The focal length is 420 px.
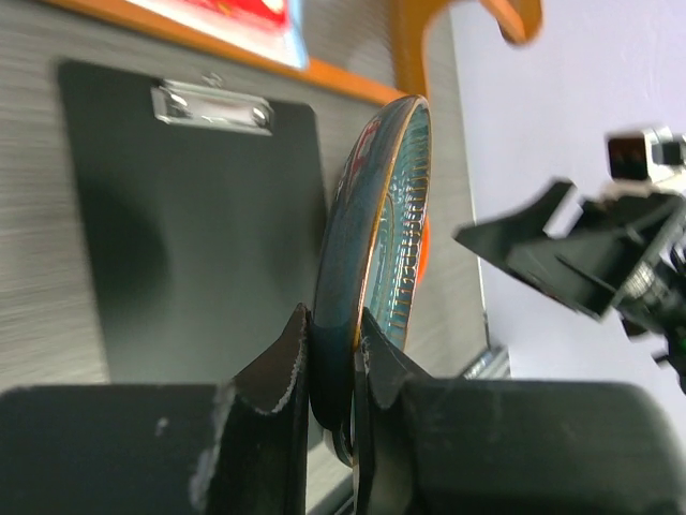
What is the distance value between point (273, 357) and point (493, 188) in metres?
0.77

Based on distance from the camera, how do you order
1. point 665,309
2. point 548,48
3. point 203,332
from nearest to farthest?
point 203,332, point 665,309, point 548,48

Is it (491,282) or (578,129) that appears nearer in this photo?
(578,129)

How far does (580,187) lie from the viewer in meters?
0.70

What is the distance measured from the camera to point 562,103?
690mm

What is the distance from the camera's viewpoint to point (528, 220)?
374 millimetres

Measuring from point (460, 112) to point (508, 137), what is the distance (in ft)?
0.38

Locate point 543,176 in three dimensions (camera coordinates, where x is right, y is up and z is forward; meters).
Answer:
(0.348, 0.145, 0.728)

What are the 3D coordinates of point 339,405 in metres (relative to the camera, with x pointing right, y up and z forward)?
(-0.001, -0.037, 0.107)

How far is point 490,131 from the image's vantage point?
768 mm

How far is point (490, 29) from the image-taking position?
736mm

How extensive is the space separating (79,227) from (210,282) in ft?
0.30

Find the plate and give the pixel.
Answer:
[375,236]

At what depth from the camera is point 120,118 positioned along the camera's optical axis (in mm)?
256

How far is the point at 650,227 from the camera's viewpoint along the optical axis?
287 millimetres

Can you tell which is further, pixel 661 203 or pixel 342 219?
pixel 661 203

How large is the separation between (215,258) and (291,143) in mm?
131

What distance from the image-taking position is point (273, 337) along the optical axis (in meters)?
0.34
